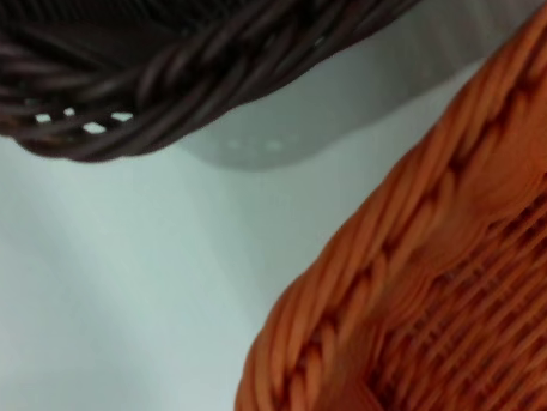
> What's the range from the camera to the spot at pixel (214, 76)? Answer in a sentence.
Relative to the camera, the spot at pixel (214, 76) sits at a depth of 0.133 metres.
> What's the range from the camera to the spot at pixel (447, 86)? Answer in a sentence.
Relative to the camera, the spot at pixel (447, 86) sits at a depth of 0.238 metres.
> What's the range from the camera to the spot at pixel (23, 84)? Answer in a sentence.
Relative to the camera, the spot at pixel (23, 84) sits at a depth of 0.136 metres.
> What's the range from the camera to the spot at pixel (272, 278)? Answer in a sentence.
Relative to the camera, the spot at pixel (272, 278) sits at a depth of 0.234 metres.
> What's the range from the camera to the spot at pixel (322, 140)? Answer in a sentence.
Relative to the camera, the spot at pixel (322, 140) sits at a depth of 0.236 metres.
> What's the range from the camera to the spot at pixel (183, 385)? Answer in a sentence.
Relative to the camera, the spot at pixel (183, 385) sits at a depth of 0.231 metres.
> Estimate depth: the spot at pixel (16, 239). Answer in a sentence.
The camera depth at the spot at pixel (16, 239) is 0.231 metres.
